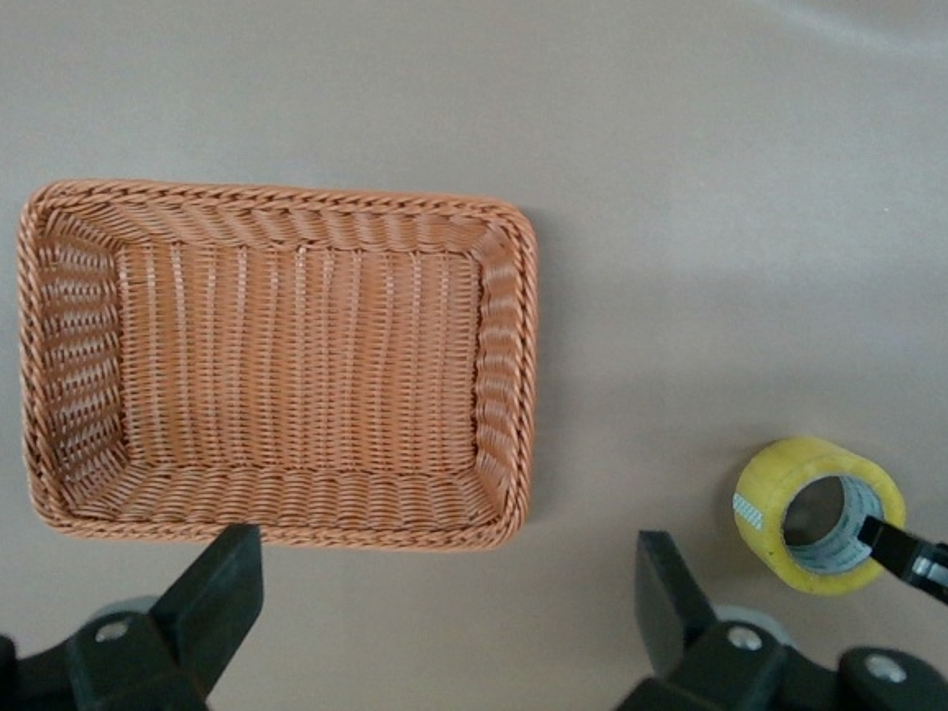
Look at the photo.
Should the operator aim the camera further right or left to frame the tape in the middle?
Right
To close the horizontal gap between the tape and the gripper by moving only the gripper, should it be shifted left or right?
Right
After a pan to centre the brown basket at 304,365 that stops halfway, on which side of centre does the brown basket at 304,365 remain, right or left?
Left
